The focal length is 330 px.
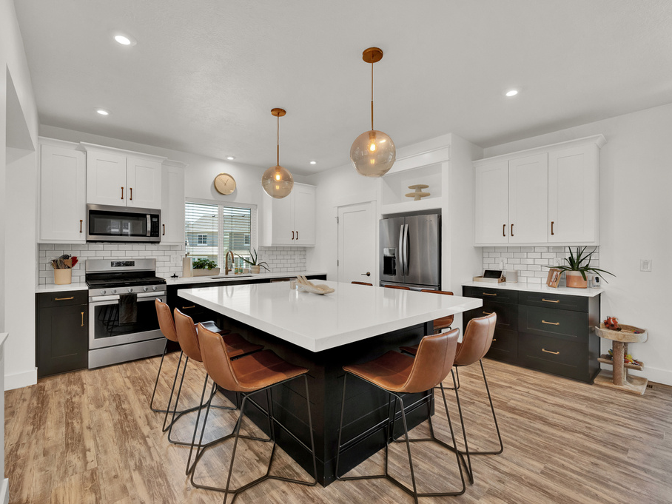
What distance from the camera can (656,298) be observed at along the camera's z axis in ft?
11.1

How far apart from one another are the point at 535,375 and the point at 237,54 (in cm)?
407

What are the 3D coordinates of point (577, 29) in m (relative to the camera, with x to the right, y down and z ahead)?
(1.57, -1.45, 2.21)

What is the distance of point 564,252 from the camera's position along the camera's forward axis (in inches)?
156

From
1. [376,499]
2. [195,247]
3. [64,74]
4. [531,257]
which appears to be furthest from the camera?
[195,247]

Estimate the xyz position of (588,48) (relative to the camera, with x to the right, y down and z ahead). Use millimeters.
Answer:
(1788, -1443, 2409)

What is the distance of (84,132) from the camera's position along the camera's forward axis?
4.01 meters

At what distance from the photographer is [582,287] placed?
12.0 feet

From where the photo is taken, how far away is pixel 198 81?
9.26ft

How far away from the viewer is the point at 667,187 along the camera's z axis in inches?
131

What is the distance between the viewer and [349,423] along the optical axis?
1950 mm

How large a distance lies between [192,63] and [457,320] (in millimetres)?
3874

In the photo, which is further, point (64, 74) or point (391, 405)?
point (64, 74)

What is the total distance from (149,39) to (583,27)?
9.41 ft

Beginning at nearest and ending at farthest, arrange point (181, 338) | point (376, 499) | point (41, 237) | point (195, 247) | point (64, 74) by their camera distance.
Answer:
point (376, 499) → point (181, 338) → point (64, 74) → point (41, 237) → point (195, 247)

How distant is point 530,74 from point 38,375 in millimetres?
5339

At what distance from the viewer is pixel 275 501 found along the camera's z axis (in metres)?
1.71

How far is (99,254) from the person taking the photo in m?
4.13

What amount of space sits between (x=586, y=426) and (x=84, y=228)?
5162 millimetres

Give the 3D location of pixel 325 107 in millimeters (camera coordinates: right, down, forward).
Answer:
(-111, -1455, 3369)

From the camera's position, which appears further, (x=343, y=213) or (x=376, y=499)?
(x=343, y=213)

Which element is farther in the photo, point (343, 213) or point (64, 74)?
point (343, 213)

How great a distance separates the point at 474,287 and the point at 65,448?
13.4 ft
